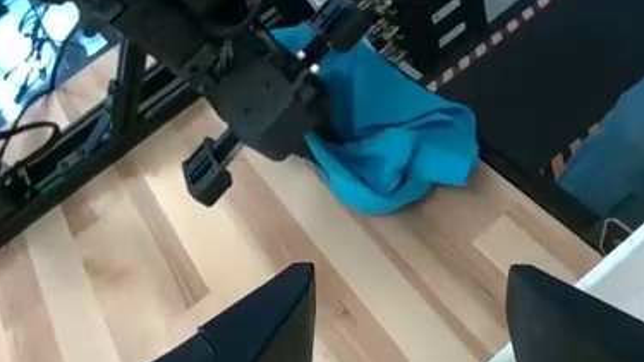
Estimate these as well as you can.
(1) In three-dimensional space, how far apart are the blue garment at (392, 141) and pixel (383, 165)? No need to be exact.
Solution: The straight-line distance between the blue garment at (392, 141) and pixel (383, 165) is 21 mm.
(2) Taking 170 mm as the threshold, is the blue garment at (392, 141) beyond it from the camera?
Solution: Yes.
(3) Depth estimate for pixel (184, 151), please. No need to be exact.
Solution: In camera coordinates, pixel (184, 151) has a depth of 552 mm.
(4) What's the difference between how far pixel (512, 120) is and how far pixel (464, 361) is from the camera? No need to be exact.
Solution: The distance from the camera to pixel (512, 120) exceeds that to pixel (464, 361) by 1032 mm.
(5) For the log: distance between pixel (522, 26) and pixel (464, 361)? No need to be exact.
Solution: Going straight from pixel (522, 26) to pixel (464, 361) covers 1403 mm.
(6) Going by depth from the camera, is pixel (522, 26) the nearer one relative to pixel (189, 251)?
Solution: No.
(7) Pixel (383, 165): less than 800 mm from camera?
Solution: Yes.
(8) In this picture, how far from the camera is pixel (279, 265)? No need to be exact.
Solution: The camera sees pixel (279, 265) at a depth of 437 mm.
